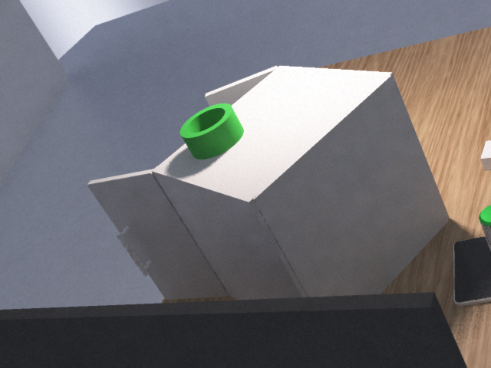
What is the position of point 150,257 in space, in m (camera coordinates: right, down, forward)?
(-0.196, 0.151, 1.506)

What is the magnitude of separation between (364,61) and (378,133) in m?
0.927

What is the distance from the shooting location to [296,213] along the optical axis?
1156 mm

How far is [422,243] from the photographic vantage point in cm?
134.8

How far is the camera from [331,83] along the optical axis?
130.3 cm

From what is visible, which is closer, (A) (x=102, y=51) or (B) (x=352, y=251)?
(B) (x=352, y=251)

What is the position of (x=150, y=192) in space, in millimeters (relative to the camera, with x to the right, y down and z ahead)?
(-179, 17, 1377)

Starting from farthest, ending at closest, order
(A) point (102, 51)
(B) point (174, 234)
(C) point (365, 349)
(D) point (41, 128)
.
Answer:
(A) point (102, 51)
(D) point (41, 128)
(B) point (174, 234)
(C) point (365, 349)

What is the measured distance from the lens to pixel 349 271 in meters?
1.247

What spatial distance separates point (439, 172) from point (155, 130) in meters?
3.047

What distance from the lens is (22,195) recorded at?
14.829 feet

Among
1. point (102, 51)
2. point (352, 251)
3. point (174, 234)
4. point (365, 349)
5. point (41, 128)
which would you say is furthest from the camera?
point (102, 51)

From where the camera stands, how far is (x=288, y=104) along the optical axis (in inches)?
51.78

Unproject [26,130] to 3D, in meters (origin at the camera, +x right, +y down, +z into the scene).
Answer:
(-1.609, -0.392, 5.355)

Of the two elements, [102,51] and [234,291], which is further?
[102,51]

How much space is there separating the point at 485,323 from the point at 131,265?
2.283 metres

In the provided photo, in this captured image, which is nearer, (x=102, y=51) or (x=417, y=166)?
(x=417, y=166)

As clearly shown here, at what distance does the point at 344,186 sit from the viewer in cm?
120.8

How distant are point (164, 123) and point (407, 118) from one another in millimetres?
3256

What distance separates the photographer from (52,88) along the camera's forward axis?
233.95 inches

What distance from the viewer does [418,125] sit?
5.585 feet

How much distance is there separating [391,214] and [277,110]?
0.275 meters

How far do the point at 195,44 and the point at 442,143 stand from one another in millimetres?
4001
